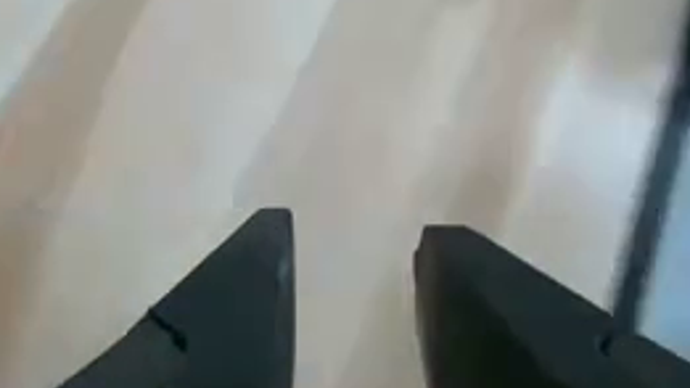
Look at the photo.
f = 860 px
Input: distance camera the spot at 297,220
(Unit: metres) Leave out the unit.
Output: 0.172
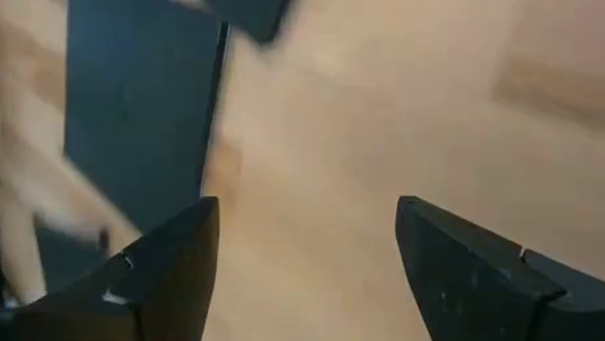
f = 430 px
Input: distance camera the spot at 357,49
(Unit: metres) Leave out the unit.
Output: 0.134
